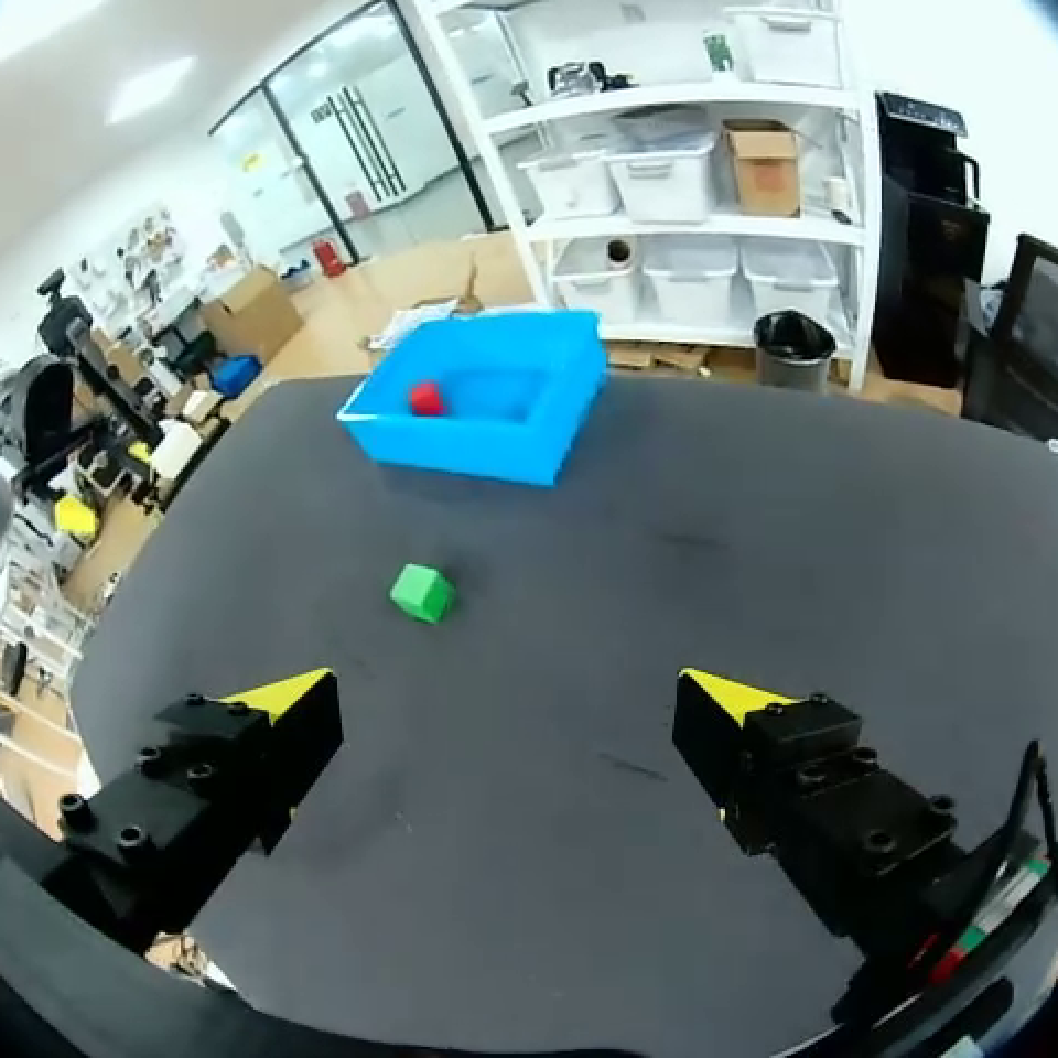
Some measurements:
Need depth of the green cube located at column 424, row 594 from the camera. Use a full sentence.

The camera's distance to the green cube located at column 424, row 594 comes out to 324 mm.

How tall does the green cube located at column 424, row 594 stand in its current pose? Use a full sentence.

In this pose, the height of the green cube located at column 424, row 594 is 27 mm.

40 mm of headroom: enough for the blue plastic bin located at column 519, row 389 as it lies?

no

